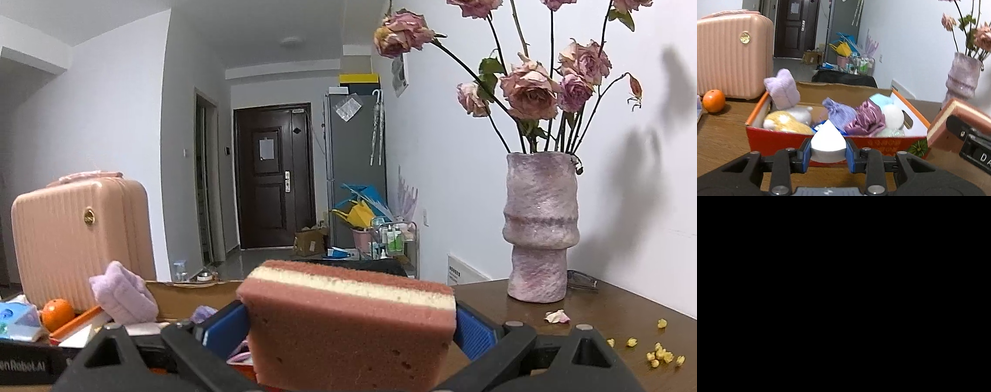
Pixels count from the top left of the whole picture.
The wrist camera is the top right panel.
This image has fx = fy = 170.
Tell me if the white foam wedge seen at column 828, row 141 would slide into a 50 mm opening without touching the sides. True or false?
True.

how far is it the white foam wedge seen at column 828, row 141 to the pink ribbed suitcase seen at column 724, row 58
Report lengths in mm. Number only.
376

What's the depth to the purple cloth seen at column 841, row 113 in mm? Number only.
354

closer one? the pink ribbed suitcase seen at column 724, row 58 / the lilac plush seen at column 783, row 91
lilac plush

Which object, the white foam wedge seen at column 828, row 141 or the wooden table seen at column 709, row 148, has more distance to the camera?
wooden table

